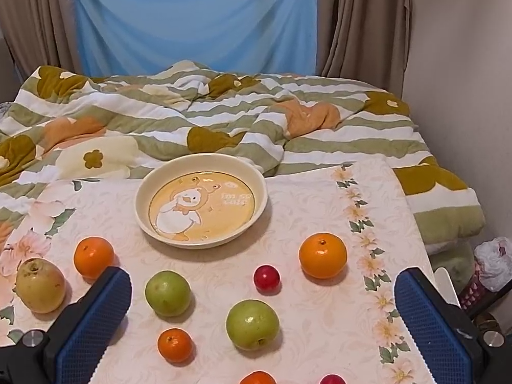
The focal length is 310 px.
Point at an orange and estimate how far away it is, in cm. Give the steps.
Position in the image: (324, 256)
Endpoints: (299, 255), (347, 255)
Size in pixels = 347 - 299 = 48 px
Actual size ≈ 5.8 cm
Depth = focal length · actual size / size in pixels = 310 · 5.8 / 48 = 37.5 cm
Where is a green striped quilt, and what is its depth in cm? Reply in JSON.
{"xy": [71, 127], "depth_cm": 95.0}
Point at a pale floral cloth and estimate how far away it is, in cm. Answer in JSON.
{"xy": [344, 328], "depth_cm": 32.4}
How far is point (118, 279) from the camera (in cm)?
9.9
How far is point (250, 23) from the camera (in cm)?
149.6
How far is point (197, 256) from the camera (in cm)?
40.7
